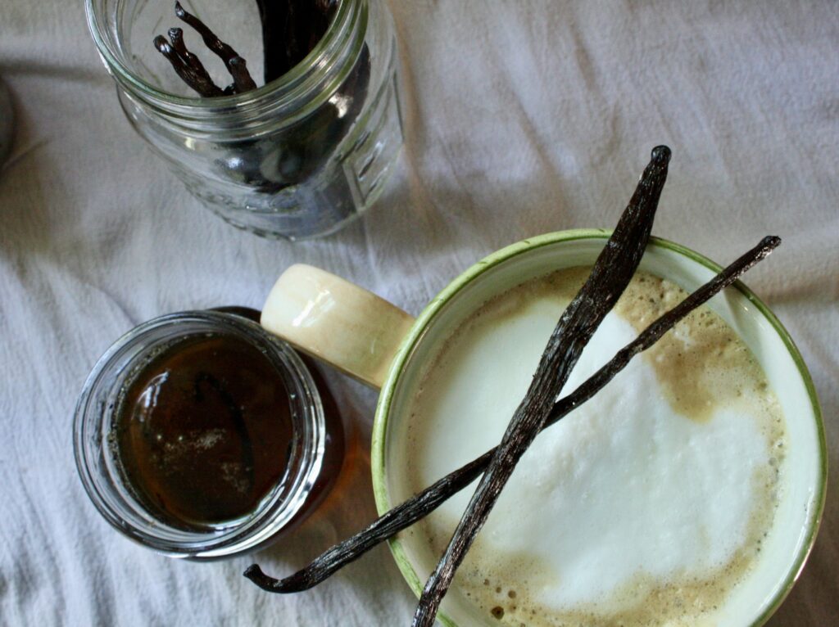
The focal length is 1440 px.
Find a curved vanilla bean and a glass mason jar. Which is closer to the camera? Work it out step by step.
Curved vanilla bean: pixel (479, 466), depth: about 33.4 cm
Glass mason jar: pixel (279, 499), depth: about 37.0 cm
Compare the depths: 33.4 < 37.0
Closer: curved vanilla bean
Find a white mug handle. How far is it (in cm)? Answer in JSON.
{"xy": [336, 322], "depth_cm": 34.0}
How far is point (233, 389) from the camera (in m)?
0.387
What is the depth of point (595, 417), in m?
0.342
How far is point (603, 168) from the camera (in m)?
0.402
